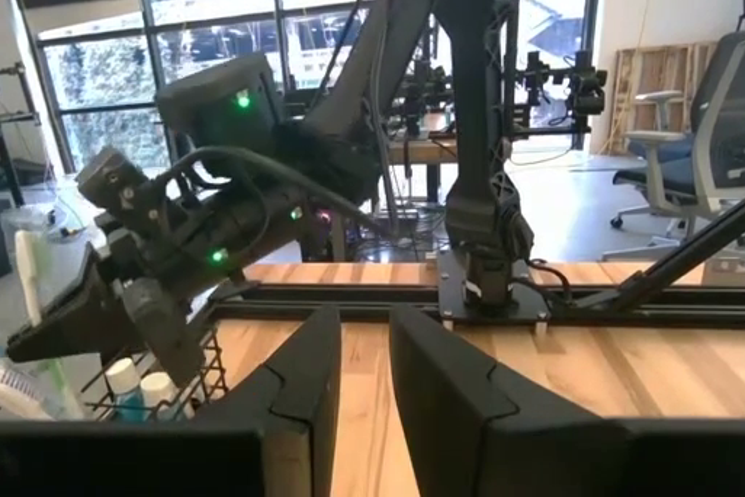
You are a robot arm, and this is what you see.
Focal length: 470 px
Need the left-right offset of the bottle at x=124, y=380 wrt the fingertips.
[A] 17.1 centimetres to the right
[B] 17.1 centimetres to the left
[B] 17.1 centimetres to the left
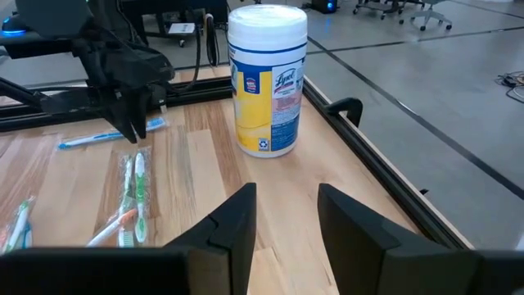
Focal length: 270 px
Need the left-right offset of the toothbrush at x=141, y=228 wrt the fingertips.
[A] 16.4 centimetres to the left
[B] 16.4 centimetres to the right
[A] 16.4 centimetres to the left
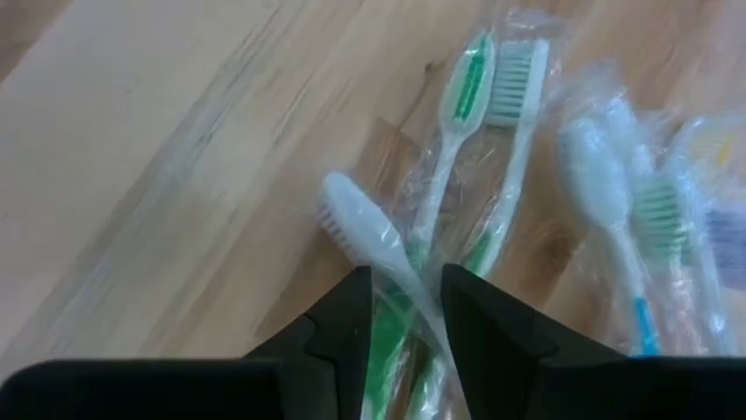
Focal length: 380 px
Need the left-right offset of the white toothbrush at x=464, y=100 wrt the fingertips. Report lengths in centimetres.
1.8 centimetres to the right
